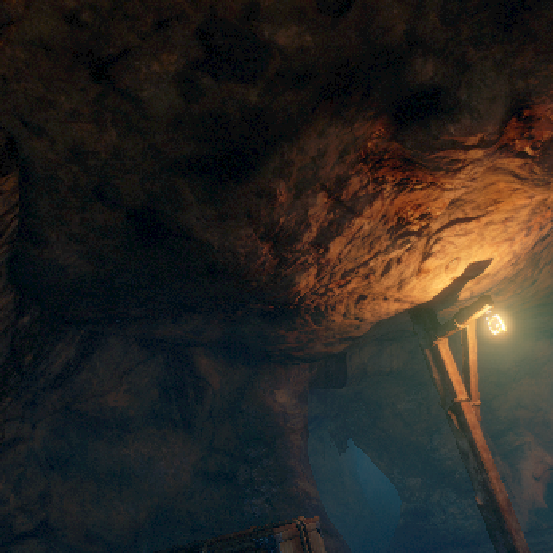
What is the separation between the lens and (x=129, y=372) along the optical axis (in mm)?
9192

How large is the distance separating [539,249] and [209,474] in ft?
25.8

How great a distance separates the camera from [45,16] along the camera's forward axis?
3454 mm

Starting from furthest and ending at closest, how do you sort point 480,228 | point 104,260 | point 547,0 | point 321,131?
point 480,228
point 104,260
point 321,131
point 547,0

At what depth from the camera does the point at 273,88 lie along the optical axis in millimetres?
4550

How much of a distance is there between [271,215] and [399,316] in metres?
5.47

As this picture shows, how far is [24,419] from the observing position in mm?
7651

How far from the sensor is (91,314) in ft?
24.8

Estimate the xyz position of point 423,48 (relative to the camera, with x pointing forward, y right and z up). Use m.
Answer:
(4.46, 1.25, 1.95)

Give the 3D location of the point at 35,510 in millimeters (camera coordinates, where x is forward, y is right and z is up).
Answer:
(7462, -3618, -3517)

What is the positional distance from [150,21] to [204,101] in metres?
0.88

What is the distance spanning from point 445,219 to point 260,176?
2905 mm

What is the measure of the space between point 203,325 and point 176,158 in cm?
459

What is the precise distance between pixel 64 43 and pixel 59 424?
694 centimetres

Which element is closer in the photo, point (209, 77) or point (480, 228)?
point (209, 77)

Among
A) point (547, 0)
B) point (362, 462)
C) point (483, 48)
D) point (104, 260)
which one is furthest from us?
point (362, 462)

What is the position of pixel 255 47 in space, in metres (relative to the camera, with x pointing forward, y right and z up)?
(4.13, -0.17, 1.83)

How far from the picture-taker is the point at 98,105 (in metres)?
4.22

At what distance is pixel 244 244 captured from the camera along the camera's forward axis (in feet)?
19.4

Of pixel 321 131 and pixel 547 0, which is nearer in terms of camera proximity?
pixel 547 0

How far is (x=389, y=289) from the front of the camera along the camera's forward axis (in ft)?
25.7

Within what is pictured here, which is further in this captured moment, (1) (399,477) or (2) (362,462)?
(2) (362,462)

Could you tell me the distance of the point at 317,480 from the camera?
21.2 meters
